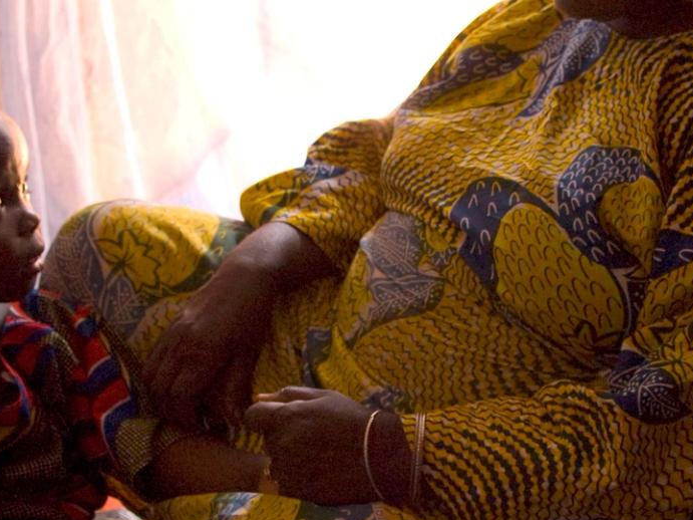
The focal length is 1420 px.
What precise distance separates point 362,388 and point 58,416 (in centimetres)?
36

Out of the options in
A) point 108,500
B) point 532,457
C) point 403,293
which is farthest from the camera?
point 108,500

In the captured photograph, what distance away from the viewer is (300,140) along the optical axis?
93.3 inches

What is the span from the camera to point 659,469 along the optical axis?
3.80ft

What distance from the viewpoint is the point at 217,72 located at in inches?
90.7

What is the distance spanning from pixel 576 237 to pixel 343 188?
1.30 ft

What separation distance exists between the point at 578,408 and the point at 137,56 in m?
1.30

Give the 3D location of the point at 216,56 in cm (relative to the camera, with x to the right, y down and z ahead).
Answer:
(-21, -33, 230)

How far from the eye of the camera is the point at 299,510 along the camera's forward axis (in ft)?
4.31

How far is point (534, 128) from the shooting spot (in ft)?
4.48

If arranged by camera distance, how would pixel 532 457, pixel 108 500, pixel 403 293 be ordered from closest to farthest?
pixel 532 457, pixel 403 293, pixel 108 500

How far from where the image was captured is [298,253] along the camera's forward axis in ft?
4.91

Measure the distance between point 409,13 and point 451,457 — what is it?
130cm

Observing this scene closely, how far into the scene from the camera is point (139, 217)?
1.58 metres

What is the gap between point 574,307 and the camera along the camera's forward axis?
4.00 feet

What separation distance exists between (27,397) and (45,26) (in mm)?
891

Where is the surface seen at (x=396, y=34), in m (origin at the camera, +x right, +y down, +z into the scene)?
(0.08, -0.37, 2.33)

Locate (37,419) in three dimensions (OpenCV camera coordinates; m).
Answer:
(-0.31, 0.16, 1.46)

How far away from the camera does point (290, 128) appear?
2368 mm

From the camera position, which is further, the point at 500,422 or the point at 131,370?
the point at 131,370

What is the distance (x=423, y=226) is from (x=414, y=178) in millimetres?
61

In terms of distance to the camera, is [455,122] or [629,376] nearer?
[629,376]
